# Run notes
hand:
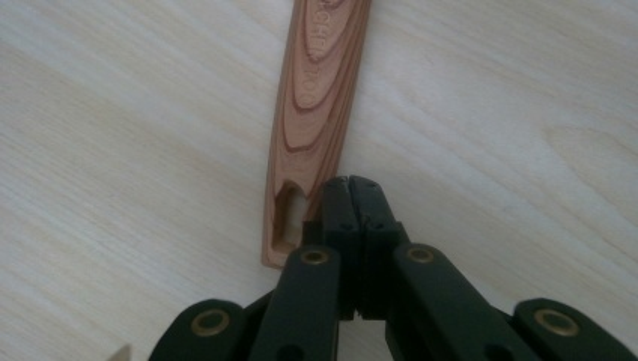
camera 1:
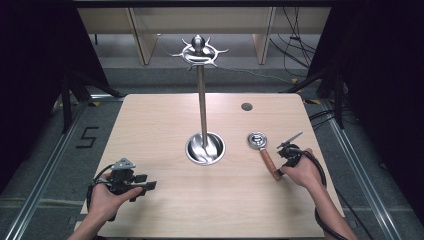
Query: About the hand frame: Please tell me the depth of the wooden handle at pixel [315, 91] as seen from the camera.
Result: 103 millimetres
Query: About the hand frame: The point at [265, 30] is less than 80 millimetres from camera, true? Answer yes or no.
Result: No
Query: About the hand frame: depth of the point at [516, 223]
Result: 113 millimetres
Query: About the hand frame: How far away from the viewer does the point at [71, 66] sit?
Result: 122 millimetres
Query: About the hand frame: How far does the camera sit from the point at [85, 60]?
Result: 121 millimetres
